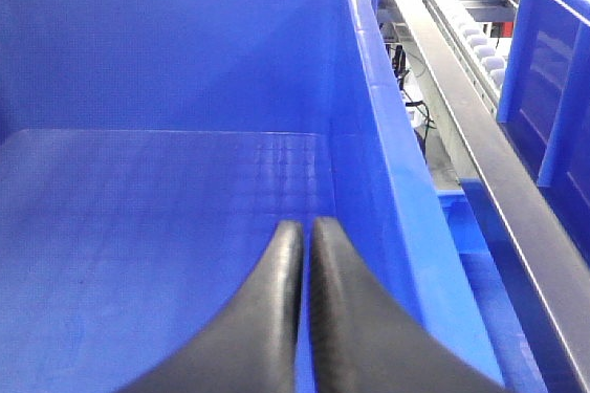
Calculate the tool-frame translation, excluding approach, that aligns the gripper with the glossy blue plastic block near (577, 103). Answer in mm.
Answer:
197 mm right, 51 mm down
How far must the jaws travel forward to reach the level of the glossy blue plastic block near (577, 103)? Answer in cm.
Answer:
About 24.9 cm
